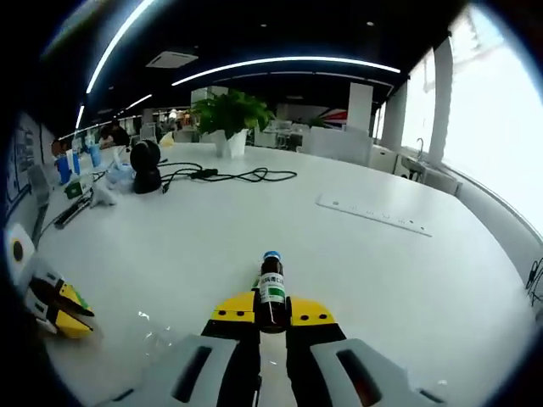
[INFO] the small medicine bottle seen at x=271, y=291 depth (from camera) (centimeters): 10.4
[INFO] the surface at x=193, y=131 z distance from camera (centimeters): 408.8
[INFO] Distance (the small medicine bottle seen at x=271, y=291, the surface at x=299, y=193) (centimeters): 36.3
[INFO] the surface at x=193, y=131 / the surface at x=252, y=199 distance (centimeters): 477.9
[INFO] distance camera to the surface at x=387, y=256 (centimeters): 24.9
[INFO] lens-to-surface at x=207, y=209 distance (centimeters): 34.3
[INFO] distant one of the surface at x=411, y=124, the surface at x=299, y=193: surface at x=411, y=124
